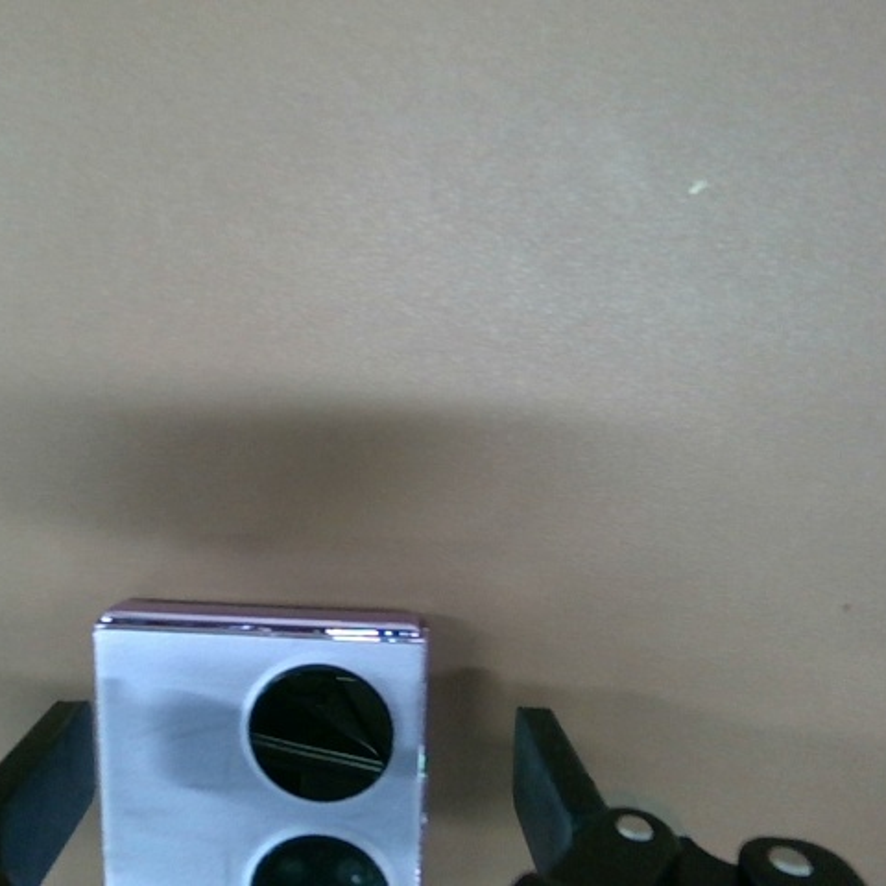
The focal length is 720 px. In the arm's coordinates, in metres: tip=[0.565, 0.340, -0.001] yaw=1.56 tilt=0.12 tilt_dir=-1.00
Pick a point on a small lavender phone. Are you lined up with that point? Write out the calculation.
Small lavender phone: pixel (261, 728)
Going straight down, the gripper lands at: (306, 721)
Error right in the picture ≈ -0.008 m
Error up in the picture ≈ 0.004 m
Picture right, in the arm's axes = (cos(yaw), sin(yaw)) = (cos(1.56), sin(1.56)) = (0.011, 1.000)
Picture up, in the arm's axes = (-sin(yaw), cos(yaw)) = (-1.000, 0.011)
Move = error right * picture right + error up * picture up = -0.008 * (0.011, 1.000) + 0.004 * (-1.000, 0.011) = (-0.004, -0.008) m
Target = tip + move = (0.565, 0.340) + (-0.004, -0.008) = (0.561, 0.332) m
Length of the move = sqrt((-0.004)^2 + (-0.008)^2) = 0.009 m
Lined up (within 0.02 m)? 0.009 < 0.02, so yes
